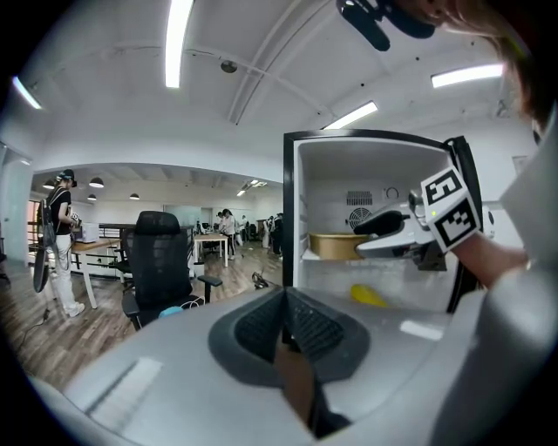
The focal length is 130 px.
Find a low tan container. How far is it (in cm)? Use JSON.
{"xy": [336, 244], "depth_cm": 23.6}
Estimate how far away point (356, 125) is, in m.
2.309
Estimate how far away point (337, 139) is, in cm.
22.3
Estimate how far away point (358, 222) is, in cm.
39.2
